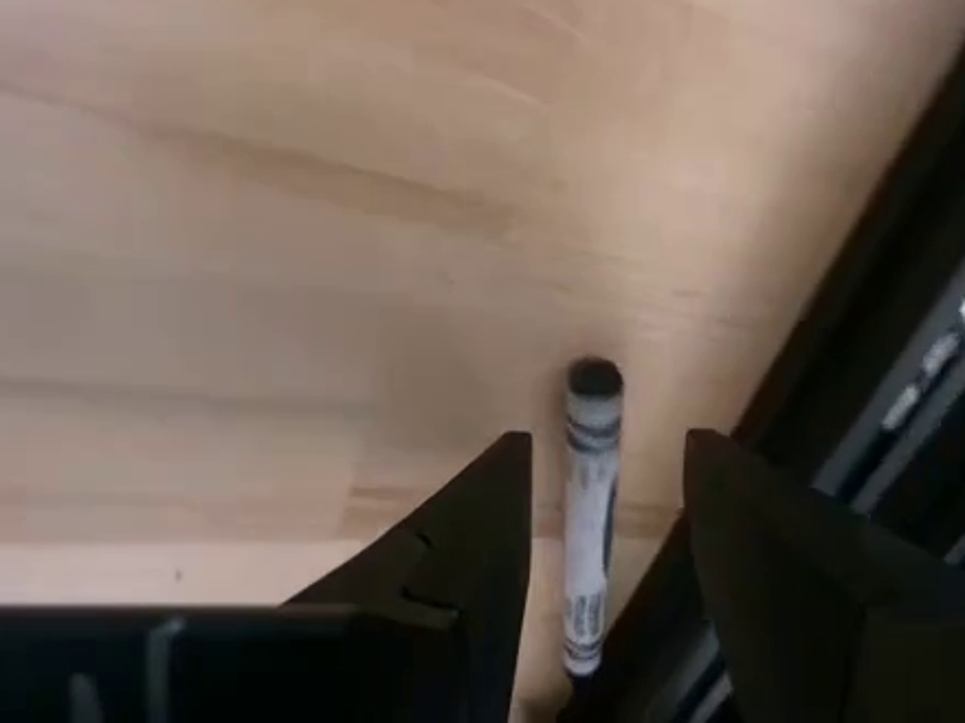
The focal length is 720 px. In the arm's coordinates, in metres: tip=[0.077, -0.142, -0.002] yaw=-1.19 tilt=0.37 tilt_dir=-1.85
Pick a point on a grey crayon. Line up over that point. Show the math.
Grey crayon: at (590, 513)
Where the gripper would land: (607, 436)
Gap right in the picture ≈ -0.002 m
Gap up in the picture ≈ -0.016 m
Picture right, in the arm's axes = (cos(yaw), sin(yaw)) = (cos(-1.19), sin(-1.19)) = (0.372, -0.928)
Picture up, in the arm's axes = (-sin(yaw), cos(yaw)) = (0.928, 0.372)
Move = gap right * picture right + gap up * picture up = -0.002 * (0.372, -0.928) + (-0.016) * (0.928, 0.372) = (-0.016, -0.004) m
New position = tip + move = (0.077, -0.142) + (-0.016, -0.004) = (0.061, -0.146) m
Length of the move = sqrt((-0.016)^2 + (-0.004)^2) = 0.016 m
Lined up already (within 0.02 m)? 0.016 < 0.02, so yes
